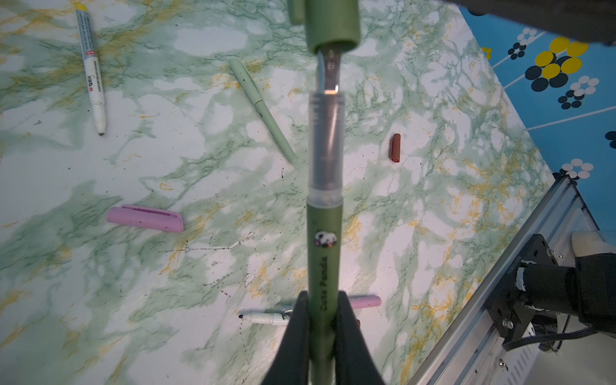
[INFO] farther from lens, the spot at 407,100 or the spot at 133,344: The spot at 407,100.
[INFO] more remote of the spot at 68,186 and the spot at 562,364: The spot at 562,364.
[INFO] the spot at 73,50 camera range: 0.211 metres.
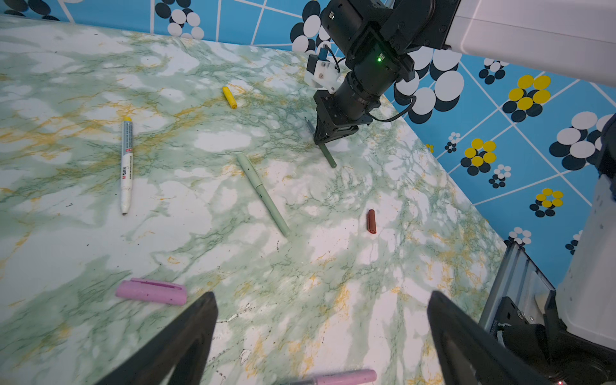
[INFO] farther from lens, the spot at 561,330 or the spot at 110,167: The spot at 561,330.
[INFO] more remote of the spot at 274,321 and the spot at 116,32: The spot at 116,32.
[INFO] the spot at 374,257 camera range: 0.353 metres.
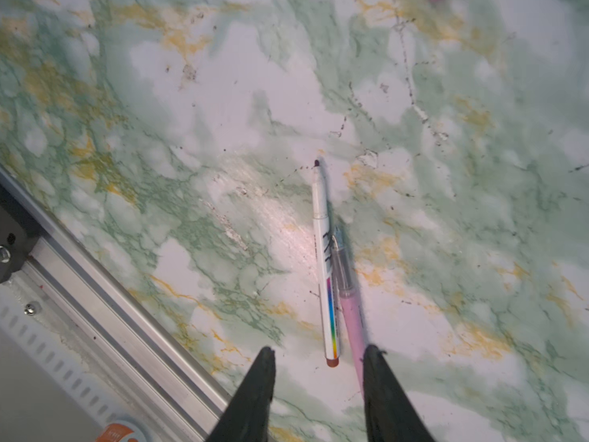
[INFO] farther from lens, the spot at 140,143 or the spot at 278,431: The spot at 278,431.
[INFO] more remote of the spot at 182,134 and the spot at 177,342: The spot at 177,342.
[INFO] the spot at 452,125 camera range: 0.137 metres.
